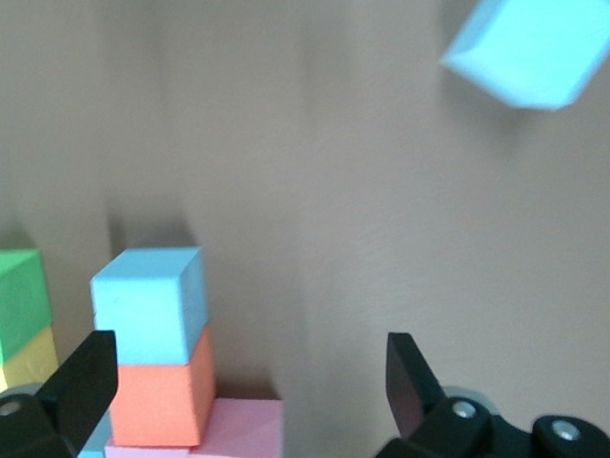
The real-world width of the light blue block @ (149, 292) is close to 79 mm.
